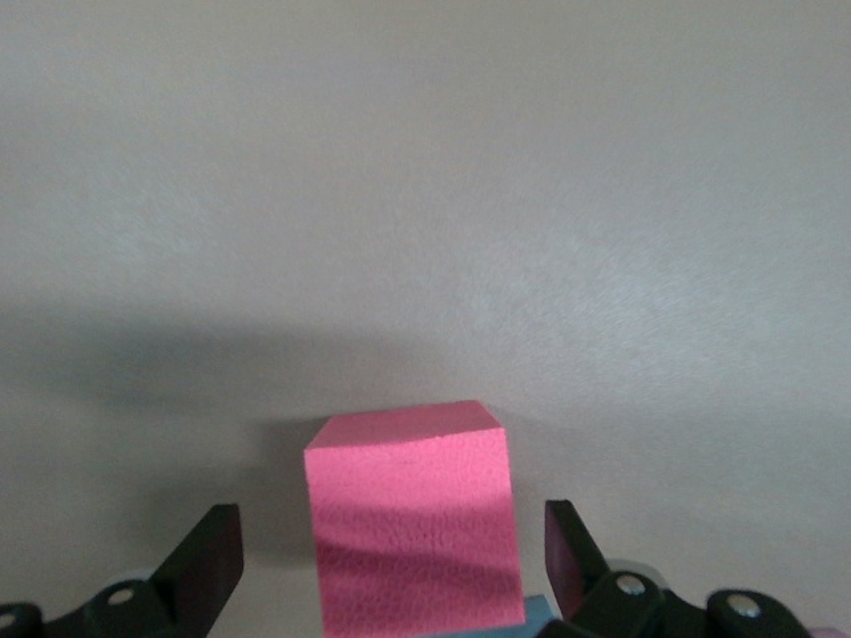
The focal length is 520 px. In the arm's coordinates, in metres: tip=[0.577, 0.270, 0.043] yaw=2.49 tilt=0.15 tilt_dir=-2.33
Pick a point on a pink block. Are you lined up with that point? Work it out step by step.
Pink block: at (412, 505)
Going straight down, the gripper lands at: (394, 508)
Gap right in the picture: about 0.006 m
Gap up in the picture: about 0.004 m
Picture right, in the arm's axes = (cos(yaw), sin(yaw)) = (cos(2.49), sin(2.49)) = (-0.795, 0.606)
Picture up, in the arm's axes = (-sin(yaw), cos(yaw)) = (-0.606, -0.795)
Move = gap right * picture right + gap up * picture up = 0.006 * (-0.795, 0.606) + 0.004 * (-0.606, -0.795) = (-0.007, 0.000) m
New position = tip + move = (0.577, 0.270) + (-0.007, 0.000) = (0.570, 0.270) m
Distance to move = sqrt((-0.007)^2 + 0.000^2) = 0.007 m
Lined up (within 0.02 m)? 0.007 < 0.02, so yes
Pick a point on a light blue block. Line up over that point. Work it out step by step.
Light blue block: at (539, 614)
Going straight down, the gripper lands at: (394, 508)
Gap right in the picture: about 0.056 m
Gap up in the picture: about -0.060 m
Picture right, in the arm's axes = (cos(yaw), sin(yaw)) = (cos(2.49), sin(2.49)) = (-0.795, 0.606)
Picture up, in the arm's axes = (-sin(yaw), cos(yaw)) = (-0.606, -0.795)
Move = gap right * picture right + gap up * picture up = 0.056 * (-0.795, 0.606) + (-0.060) * (-0.606, -0.795) = (-0.008, 0.082) m
New position = tip + move = (0.577, 0.270) + (-0.008, 0.082) = (0.569, 0.352) m
Distance to move = sqrt((-0.008)^2 + 0.082^2) = 0.082 m
Lined up already (within 0.02 m)? 0.082 >= 0.02, so no
